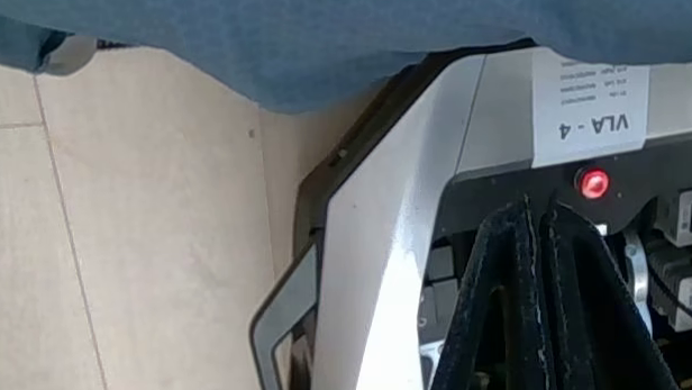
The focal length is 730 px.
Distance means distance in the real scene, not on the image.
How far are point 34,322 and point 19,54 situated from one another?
54.1 cm

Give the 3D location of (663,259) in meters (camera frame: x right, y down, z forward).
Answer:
(0.334, 0.066, 0.727)

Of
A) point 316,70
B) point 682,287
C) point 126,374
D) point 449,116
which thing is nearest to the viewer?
point 316,70

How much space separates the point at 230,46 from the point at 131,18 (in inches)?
1.21

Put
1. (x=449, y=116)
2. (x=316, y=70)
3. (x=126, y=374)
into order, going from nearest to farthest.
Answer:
1. (x=316, y=70)
2. (x=449, y=116)
3. (x=126, y=374)

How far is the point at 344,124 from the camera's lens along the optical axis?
793 millimetres

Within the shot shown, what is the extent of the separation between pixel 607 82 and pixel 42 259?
588 millimetres

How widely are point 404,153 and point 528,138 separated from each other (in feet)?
0.323

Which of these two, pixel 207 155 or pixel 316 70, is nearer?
pixel 316 70

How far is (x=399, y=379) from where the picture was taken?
0.615 meters

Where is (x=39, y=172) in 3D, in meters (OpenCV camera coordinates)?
(-0.291, -0.019, 0.772)

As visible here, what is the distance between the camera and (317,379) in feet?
2.067

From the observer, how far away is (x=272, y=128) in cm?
78.5

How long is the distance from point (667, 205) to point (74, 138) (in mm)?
597

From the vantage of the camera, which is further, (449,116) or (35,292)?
(35,292)

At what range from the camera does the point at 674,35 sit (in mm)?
280

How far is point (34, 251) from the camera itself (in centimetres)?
80.0

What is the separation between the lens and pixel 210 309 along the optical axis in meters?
0.851

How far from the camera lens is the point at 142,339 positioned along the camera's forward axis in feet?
2.800

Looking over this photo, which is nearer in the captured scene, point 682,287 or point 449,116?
point 449,116

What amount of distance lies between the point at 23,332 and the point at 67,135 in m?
0.226

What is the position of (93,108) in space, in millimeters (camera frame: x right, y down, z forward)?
(-235, -81, 756)

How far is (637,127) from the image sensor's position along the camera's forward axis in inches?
22.53
